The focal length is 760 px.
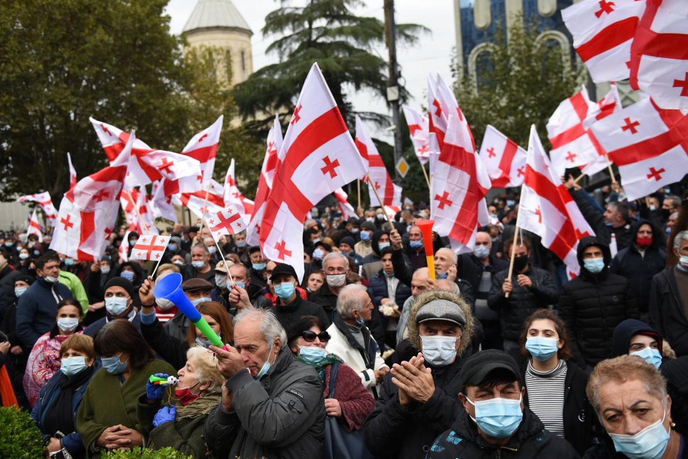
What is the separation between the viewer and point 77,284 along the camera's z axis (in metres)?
9.29

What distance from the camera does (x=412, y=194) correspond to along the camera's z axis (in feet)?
103

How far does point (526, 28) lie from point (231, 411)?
2585cm

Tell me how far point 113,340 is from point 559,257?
4.86 metres

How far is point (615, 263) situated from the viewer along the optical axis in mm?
7991

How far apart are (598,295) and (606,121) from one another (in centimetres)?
286

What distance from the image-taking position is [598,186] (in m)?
16.8

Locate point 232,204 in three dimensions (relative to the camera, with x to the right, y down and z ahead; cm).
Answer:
(-167, -38, 1142)

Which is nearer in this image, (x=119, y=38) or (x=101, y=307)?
(x=101, y=307)

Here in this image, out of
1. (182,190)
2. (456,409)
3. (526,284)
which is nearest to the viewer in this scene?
(456,409)

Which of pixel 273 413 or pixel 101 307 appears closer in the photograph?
pixel 273 413

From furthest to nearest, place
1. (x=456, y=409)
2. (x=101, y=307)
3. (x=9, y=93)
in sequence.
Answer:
(x=9, y=93), (x=101, y=307), (x=456, y=409)

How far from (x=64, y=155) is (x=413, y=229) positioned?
24.1m

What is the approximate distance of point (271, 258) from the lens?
610cm

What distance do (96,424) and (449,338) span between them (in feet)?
7.72

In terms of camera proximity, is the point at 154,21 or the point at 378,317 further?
the point at 154,21

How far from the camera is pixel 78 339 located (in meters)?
5.52

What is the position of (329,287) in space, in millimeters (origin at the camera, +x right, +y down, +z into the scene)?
(-141, 582, 7654)

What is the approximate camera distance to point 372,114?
36.2 metres

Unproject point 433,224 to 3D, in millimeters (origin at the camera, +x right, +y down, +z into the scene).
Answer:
(914, -47, 7739)

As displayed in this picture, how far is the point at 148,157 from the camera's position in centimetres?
1056

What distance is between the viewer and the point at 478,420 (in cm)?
322

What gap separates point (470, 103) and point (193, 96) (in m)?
15.1
